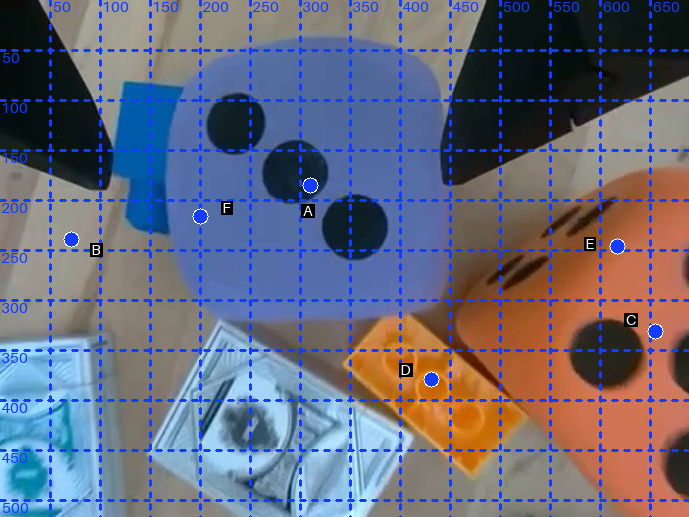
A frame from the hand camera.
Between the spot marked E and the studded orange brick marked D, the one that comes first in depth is the spot marked E.
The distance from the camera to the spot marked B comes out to 21.2 cm.
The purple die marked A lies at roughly 12.2 cm from the camera.
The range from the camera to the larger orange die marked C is 11.2 cm.
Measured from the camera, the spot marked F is 12.5 cm away.
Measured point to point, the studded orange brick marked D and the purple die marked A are 9.4 cm apart.
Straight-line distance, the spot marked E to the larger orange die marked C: 2.1 cm.
